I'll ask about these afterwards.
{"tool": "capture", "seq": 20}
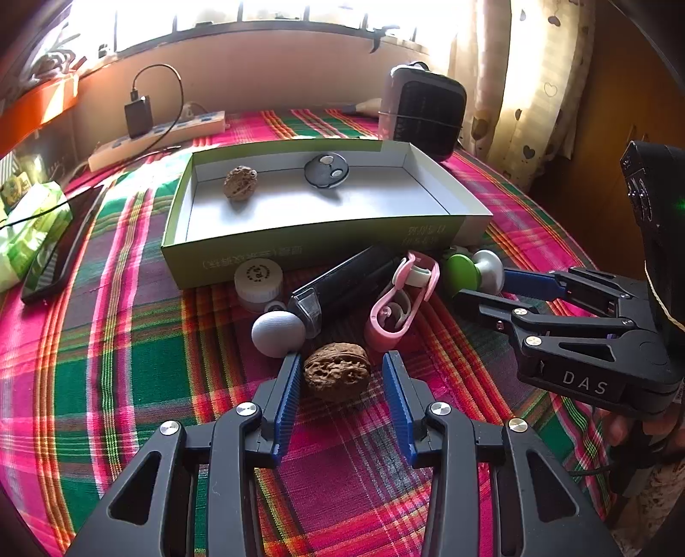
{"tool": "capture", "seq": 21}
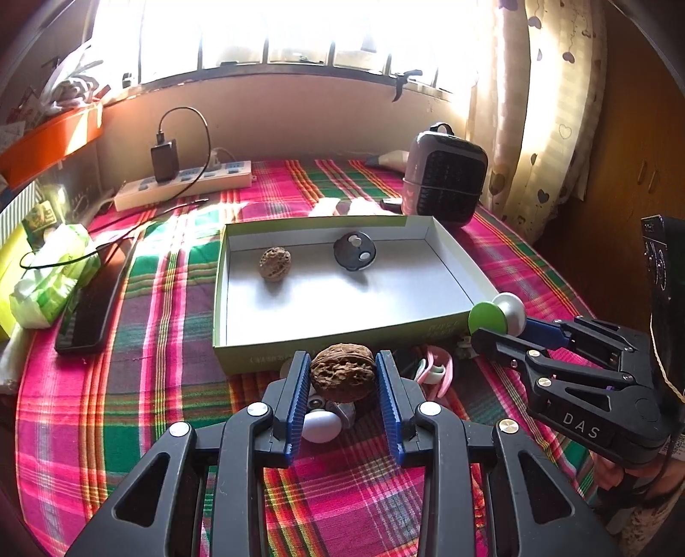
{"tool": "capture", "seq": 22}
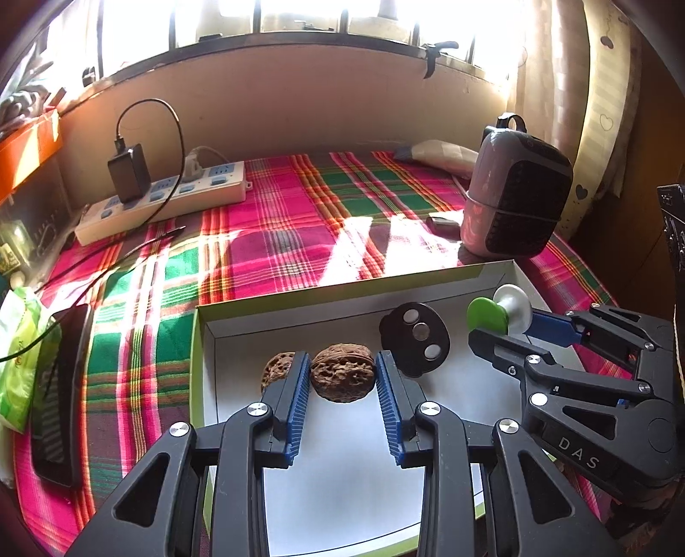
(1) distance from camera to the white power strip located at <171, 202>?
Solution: About 0.244 meters
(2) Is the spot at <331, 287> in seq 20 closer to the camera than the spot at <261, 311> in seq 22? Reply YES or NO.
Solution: YES
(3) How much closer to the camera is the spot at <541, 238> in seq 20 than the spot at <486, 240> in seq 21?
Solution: 0.108 meters
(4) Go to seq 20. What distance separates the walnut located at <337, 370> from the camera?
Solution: About 0.104 meters
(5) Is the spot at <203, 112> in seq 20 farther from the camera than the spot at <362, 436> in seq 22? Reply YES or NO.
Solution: YES
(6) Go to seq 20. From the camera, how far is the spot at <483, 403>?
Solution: About 0.124 meters
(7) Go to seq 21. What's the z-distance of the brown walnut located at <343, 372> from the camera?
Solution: About 0.104 meters
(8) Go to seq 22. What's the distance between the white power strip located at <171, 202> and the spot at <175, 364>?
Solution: About 0.198 meters
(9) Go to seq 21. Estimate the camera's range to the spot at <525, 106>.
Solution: About 0.336 meters
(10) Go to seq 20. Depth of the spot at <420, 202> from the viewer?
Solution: About 0.243 meters
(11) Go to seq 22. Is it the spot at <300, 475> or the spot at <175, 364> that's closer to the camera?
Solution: The spot at <300, 475>
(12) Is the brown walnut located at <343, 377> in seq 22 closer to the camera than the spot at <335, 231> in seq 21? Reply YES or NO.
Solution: YES
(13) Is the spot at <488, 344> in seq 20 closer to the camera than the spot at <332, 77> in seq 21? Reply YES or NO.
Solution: YES
